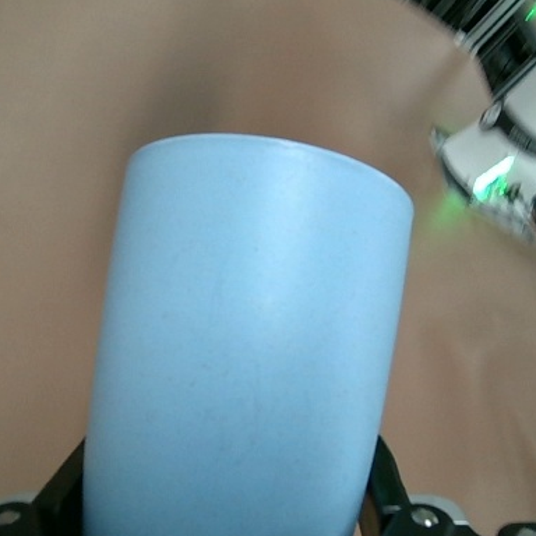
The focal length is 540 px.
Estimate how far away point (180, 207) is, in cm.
10.4
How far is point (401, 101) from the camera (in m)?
1.086
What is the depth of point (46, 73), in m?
0.603
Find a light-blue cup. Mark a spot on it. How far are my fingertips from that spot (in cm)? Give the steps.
Where the fingertips would meet: at (234, 454), depth ~ 16.4 cm
Light-blue cup: at (243, 369), depth ~ 10.0 cm
Forward = object depth - fingertip depth = 10.0 - 16.4 = -6.4 cm
Right of the fingertips ~ 0.6 cm
Down from the fingertips ~ -4.0 cm
Distance = sqrt(forward**2 + right**2 + down**2) = sqrt((-6.4)**2 + 0.6**2 + (-4.0)**2) = 7.6 cm
